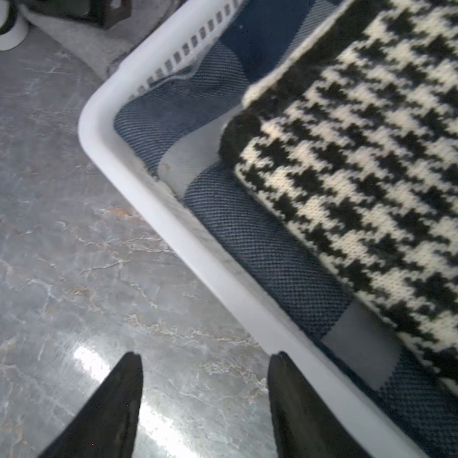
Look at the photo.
Question: How far is the black-and-white houndstooth scarf located at (418, 186) from my fingertips (cm)?
Answer: That's about 13.6 centimetres.

